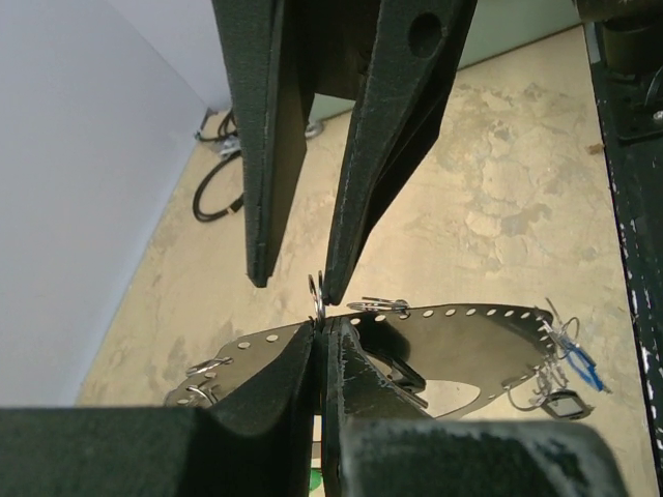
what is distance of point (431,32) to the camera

About 105 millimeters.

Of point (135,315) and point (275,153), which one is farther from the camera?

Point (135,315).

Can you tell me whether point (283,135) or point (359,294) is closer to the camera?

Point (283,135).

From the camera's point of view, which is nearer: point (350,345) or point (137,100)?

Point (350,345).

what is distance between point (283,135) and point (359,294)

About 363 millimeters.

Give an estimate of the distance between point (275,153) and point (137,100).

About 857 millimeters.

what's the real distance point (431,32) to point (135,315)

About 695 millimeters.

